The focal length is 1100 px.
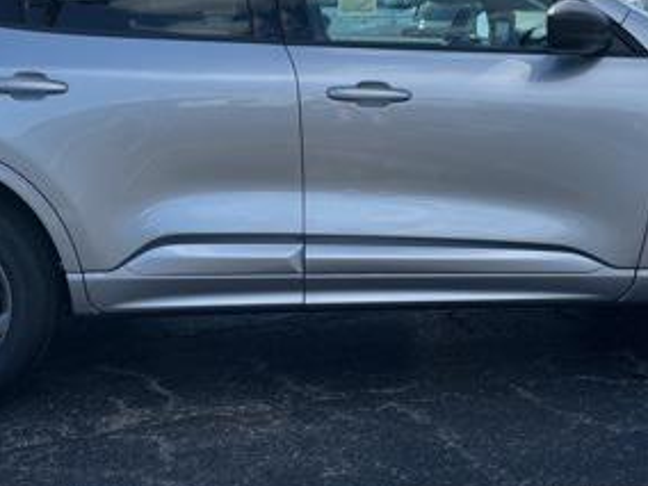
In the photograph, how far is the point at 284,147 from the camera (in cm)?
374

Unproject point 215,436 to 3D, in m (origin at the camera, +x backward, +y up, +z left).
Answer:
(-3.86, -0.66, 0.37)

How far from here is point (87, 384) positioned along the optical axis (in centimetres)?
437

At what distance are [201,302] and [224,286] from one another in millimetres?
101

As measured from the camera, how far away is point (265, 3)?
150 inches

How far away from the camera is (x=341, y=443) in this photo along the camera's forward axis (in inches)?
149

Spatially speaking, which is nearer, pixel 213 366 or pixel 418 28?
pixel 418 28

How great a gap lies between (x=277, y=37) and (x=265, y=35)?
0.14 ft

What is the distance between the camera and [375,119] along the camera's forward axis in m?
3.72

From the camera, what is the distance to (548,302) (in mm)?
3913

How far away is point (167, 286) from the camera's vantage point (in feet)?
12.7

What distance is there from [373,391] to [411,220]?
758 mm

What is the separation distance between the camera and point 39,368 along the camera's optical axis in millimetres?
4524

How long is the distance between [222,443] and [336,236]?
2.62 ft

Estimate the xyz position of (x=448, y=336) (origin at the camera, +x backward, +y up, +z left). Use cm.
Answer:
(-480, -40, -54)

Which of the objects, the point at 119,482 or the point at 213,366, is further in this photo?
the point at 213,366

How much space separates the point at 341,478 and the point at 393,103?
1.23 metres

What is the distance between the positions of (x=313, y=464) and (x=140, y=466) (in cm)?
56

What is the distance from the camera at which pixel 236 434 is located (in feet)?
12.7

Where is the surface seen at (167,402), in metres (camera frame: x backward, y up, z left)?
(-4.17, -0.59, 0.58)

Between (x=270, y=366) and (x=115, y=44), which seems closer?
(x=115, y=44)
